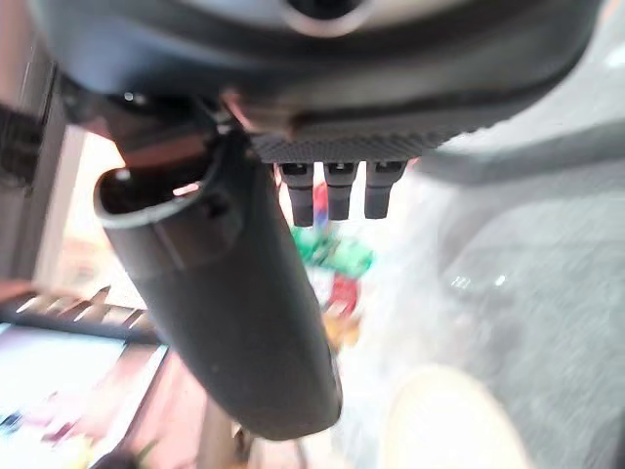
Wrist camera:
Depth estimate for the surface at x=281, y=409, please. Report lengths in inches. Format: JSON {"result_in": 3.1}
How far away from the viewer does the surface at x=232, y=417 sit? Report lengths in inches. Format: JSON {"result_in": 3.0}
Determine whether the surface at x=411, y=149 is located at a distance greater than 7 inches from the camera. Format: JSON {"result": false}
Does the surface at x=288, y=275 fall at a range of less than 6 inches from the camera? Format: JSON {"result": true}
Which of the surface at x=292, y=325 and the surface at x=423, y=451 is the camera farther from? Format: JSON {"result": "surface at x=423, y=451"}
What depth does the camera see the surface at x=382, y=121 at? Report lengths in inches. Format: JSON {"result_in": 2.0}
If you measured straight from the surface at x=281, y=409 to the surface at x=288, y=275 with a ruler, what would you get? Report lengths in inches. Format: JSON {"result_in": 1.6}
